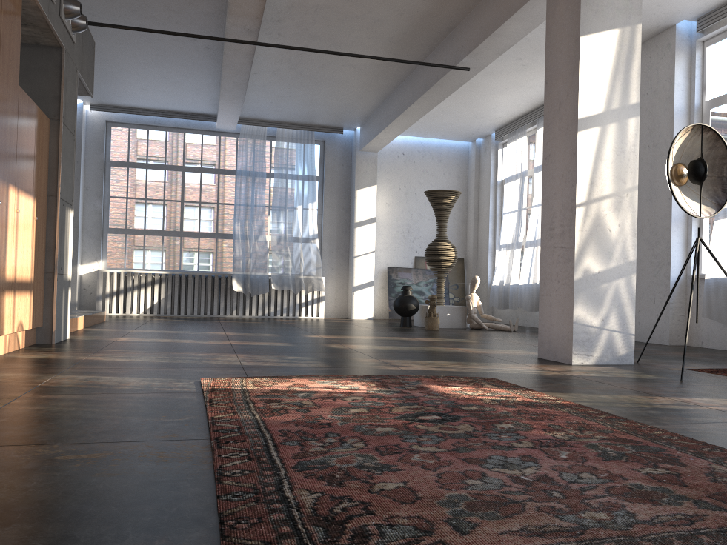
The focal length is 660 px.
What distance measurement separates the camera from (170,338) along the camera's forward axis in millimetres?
7026

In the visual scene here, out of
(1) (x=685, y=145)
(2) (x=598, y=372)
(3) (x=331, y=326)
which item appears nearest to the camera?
(2) (x=598, y=372)

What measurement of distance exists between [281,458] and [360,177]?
470 inches

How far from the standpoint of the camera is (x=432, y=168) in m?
14.5

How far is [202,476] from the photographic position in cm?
187

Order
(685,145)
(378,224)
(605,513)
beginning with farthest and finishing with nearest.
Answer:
(378,224)
(685,145)
(605,513)

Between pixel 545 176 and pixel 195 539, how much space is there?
5051 mm

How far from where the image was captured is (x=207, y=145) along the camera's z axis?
1334 centimetres

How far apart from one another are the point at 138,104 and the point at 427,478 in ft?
39.9

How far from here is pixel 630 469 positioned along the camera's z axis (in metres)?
2.01

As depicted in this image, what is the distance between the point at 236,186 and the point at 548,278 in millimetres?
8869

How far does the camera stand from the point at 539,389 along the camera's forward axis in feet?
12.4

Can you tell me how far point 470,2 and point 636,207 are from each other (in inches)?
141

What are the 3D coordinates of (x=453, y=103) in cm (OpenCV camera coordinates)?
(161, -301, 1168)

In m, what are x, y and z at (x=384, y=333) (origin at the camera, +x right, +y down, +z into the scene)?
(0.29, 0.83, 8.89)

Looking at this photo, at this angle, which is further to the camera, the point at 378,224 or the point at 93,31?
the point at 378,224

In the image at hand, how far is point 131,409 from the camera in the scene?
2.88 meters

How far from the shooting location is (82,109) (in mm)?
12503

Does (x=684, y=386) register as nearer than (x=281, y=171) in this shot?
Yes

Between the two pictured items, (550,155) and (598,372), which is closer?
(598,372)

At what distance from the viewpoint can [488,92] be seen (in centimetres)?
1098

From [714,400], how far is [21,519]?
3.34 meters

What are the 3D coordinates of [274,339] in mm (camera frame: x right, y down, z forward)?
(-981, 742, 7284)
